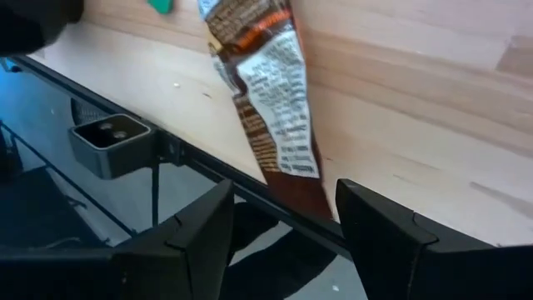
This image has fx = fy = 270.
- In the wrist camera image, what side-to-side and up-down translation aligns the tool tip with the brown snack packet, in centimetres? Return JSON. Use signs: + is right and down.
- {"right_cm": -1.6, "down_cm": -5.6}
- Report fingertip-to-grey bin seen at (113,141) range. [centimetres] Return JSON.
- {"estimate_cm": 14.7}
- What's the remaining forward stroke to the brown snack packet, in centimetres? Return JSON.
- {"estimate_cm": 3.3}
